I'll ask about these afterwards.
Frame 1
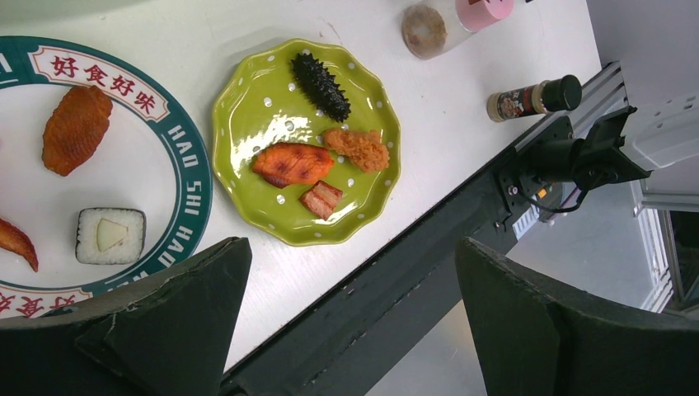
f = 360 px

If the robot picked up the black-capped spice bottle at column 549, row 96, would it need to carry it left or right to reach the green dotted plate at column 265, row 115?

Left.

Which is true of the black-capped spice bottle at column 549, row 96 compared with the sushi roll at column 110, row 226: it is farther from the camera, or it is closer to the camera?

Farther.

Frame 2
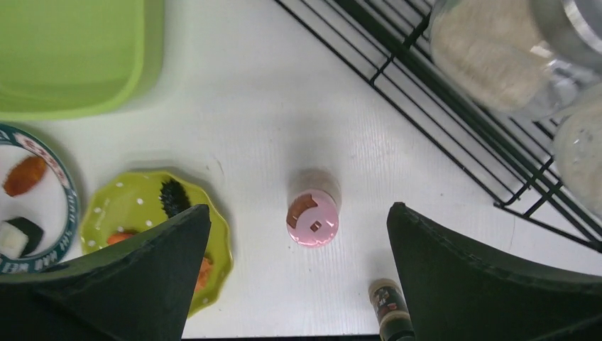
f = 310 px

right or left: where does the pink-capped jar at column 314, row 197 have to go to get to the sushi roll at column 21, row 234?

Left.

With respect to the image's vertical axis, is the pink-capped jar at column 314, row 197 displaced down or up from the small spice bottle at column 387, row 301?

Up.

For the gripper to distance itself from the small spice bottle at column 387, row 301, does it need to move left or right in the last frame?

Left.

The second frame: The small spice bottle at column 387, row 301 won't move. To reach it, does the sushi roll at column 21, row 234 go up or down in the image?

Down.

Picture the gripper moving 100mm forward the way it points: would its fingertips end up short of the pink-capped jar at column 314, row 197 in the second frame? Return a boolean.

False

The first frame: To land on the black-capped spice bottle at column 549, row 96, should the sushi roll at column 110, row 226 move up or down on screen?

Up.

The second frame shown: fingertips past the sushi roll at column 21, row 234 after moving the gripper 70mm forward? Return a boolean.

False

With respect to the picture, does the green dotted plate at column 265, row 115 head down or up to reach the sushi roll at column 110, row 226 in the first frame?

Down.

